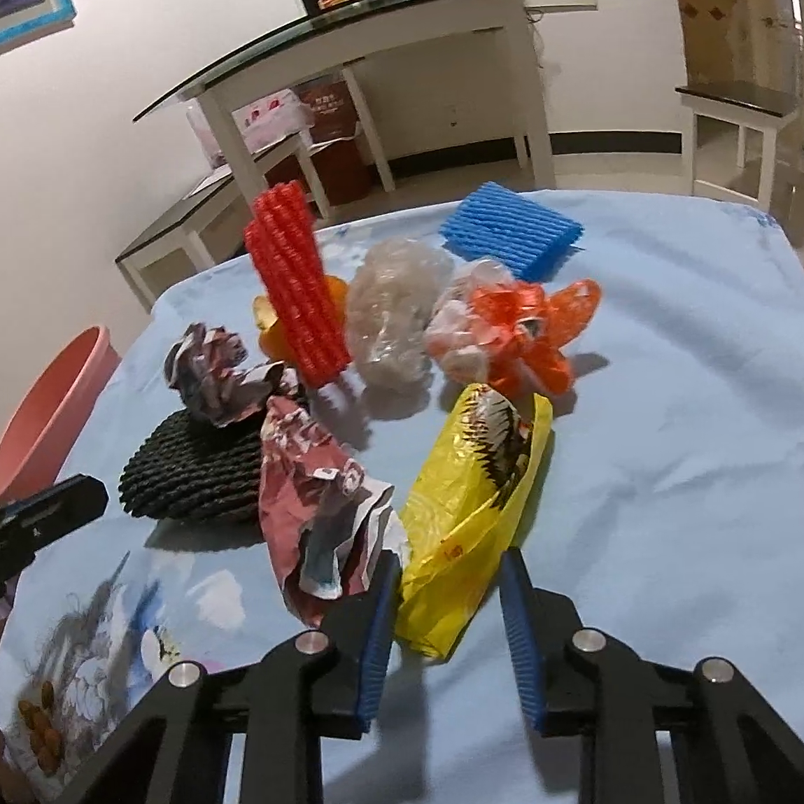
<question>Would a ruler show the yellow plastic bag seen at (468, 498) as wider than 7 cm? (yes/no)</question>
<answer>No.</answer>
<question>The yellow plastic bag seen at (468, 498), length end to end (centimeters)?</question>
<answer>8.4</answer>
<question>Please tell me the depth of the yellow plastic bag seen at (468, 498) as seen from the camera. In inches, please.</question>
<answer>5.0</answer>
